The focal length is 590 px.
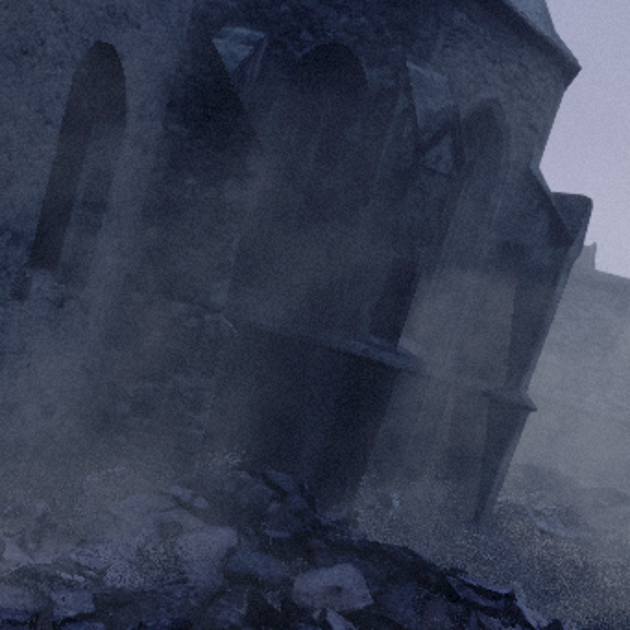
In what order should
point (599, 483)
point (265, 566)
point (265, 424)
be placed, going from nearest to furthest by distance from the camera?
point (265, 566) → point (265, 424) → point (599, 483)

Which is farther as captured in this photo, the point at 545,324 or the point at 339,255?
the point at 545,324

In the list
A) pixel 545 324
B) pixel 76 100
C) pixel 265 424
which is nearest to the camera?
pixel 76 100

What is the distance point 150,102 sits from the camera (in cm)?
598

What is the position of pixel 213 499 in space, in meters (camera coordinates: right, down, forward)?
(-1.00, 1.82, 5.49)

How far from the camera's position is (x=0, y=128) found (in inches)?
156

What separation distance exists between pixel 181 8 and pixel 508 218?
5.98 meters

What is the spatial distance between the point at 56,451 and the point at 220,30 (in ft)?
20.6

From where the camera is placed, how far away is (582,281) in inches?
1096

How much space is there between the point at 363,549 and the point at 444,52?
6.97m

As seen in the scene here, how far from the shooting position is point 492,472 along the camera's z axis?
9.16m

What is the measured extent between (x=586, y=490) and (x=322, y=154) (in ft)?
49.1

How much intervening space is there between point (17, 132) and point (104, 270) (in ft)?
6.23

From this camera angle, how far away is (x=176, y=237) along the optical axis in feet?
21.1

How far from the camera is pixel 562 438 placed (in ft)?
71.5

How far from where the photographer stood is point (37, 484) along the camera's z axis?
4.84 metres

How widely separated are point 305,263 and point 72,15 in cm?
502

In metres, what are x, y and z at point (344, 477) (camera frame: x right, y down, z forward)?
(0.35, 2.05, 7.20)

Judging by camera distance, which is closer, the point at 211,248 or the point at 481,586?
the point at 481,586

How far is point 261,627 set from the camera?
3.40m

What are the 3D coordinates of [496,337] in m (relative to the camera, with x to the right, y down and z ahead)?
(2.83, 0.43, 9.71)

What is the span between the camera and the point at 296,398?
810cm

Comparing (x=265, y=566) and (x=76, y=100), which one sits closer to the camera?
(x=265, y=566)
